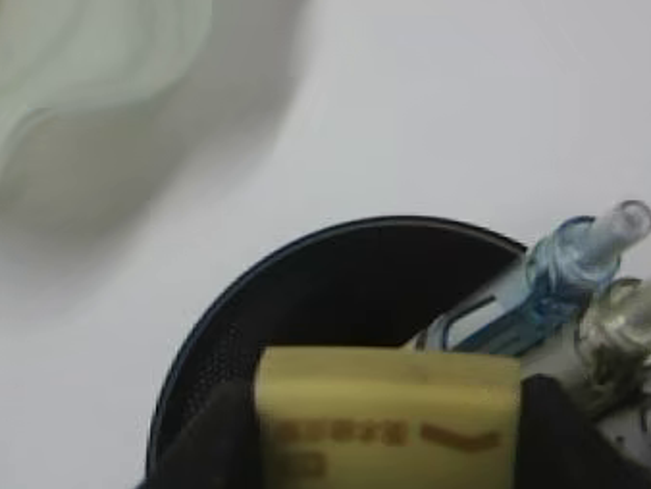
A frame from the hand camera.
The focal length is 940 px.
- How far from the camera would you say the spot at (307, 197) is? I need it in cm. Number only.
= 27.2
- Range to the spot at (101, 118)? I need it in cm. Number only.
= 29.2
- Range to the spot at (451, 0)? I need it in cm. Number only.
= 28.3
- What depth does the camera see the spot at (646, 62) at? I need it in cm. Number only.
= 26.4
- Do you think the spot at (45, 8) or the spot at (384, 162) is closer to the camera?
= spot at (384, 162)
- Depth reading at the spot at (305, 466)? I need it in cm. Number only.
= 11.3
